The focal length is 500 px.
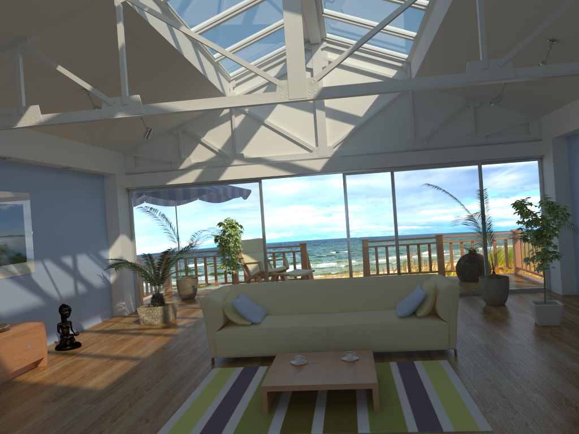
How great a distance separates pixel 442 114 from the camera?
24.8 feet

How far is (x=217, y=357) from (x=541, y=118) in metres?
5.71

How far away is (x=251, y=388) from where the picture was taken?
4011 millimetres

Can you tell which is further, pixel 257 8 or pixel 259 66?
pixel 259 66

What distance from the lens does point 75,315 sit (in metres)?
6.72

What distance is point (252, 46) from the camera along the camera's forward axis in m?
7.08

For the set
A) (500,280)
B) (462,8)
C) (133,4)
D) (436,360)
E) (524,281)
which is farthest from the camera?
(524,281)

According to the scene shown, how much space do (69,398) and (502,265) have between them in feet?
19.9

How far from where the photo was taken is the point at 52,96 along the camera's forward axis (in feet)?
17.0

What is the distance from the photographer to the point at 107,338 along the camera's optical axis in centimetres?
626

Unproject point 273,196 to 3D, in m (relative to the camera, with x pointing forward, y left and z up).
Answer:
(14.33, 0.44, 0.59)

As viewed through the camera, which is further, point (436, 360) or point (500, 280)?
point (500, 280)

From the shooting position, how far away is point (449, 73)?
6.65m

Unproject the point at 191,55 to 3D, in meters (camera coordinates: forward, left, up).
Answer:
(5.97, 1.16, 1.92)

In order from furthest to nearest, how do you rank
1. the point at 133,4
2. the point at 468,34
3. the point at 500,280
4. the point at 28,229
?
the point at 500,280, the point at 28,229, the point at 468,34, the point at 133,4

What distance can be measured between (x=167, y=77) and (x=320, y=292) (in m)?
3.13

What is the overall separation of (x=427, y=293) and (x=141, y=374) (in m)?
2.74

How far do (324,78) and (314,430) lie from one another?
5792 mm

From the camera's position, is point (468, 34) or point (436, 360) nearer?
point (436, 360)

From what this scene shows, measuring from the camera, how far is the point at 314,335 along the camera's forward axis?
463 cm

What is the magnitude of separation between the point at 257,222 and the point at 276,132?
4.76ft

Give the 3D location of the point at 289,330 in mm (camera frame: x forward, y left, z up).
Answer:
(4663, -3, -1054)

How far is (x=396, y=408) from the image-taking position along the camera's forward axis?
134 inches
